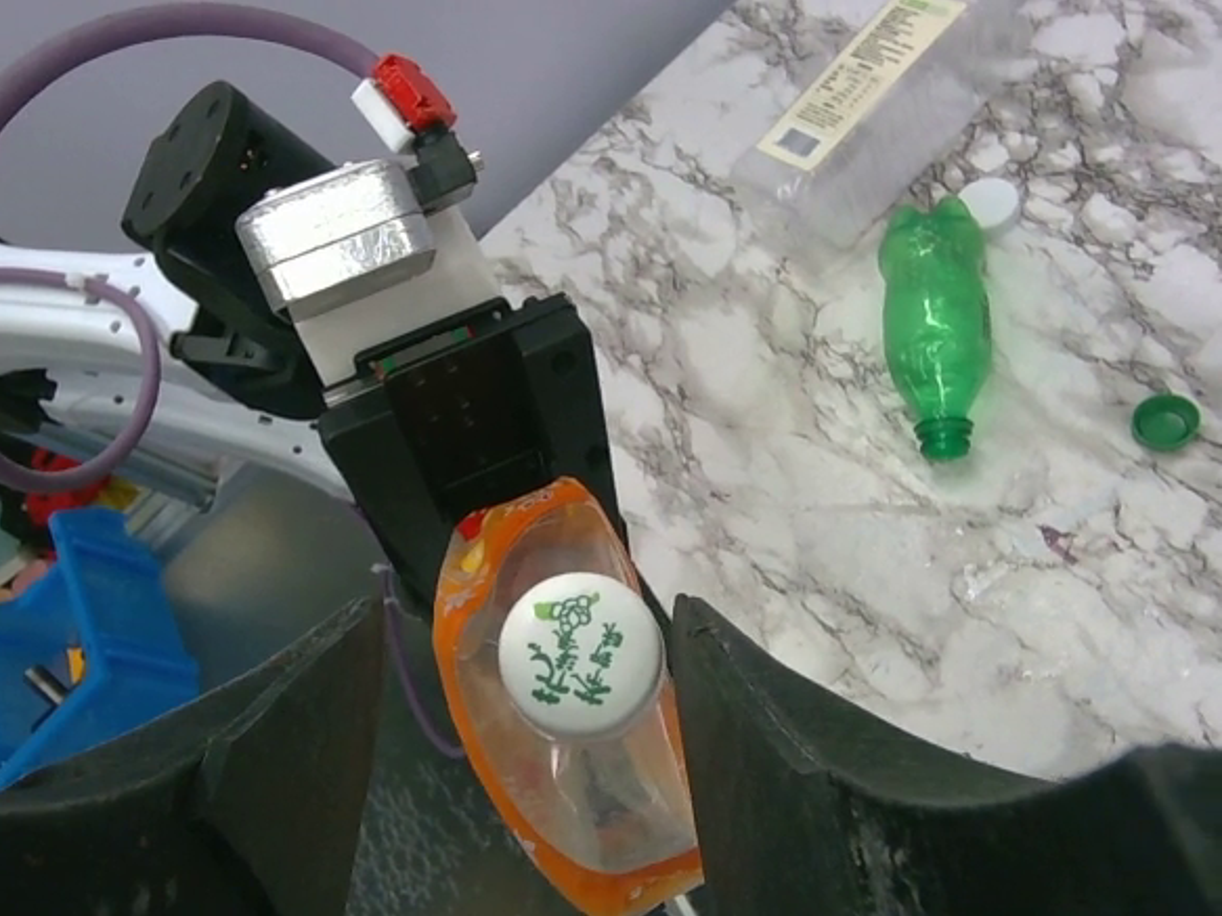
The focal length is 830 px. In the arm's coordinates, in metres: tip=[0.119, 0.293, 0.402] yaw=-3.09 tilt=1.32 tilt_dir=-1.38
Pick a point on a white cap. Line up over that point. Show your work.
White cap: at (581, 638)
Spot straight below the gripper: (525, 614)
Gap right in the image ≈ 0.011 m
Gap up in the image ≈ -0.006 m
Image right, in the arm's axes = (cos(yaw), sin(yaw)) = (cos(-3.09), sin(-3.09)) = (-0.999, -0.052)
Image up, in the arm's axes = (-sin(yaw), cos(yaw)) = (0.052, -0.999)
Move = gap right × image right + gap up × image up = 0.011 × (-0.999, -0.052) + (-0.006) × (0.052, -0.999) = (-0.011, 0.005) m
Goal = tip + move = (0.119, 0.293) + (-0.011, 0.005) = (0.108, 0.298) m
Distance to move = √((-0.011)² + 0.005²) = 0.012 m
Already lined up (within 0.02 m)? 0.012 < 0.02, so yes
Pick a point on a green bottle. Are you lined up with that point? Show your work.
Green bottle: at (931, 254)
Spot straight below the gripper: (525, 614)
Gap right in the image ≈ 0.087 m
Gap up in the image ≈ 0.292 m
Image right, in the arm's axes = (cos(yaw), sin(yaw)) = (cos(-3.09), sin(-3.09)) = (-0.999, -0.052)
Image up, in the arm's axes = (-sin(yaw), cos(yaw)) = (0.052, -0.999)
Move = gap right × image right + gap up × image up = 0.087 × (-0.999, -0.052) + 0.292 × (0.052, -0.999) = (-0.072, -0.296) m
Goal = tip + move = (0.119, 0.293) + (-0.072, -0.296) = (0.047, -0.003) m
Distance to move = √((-0.072)² + (-0.296)²) = 0.305 m
Lined up (within 0.02 m)? 0.305 ≥ 0.02, so no
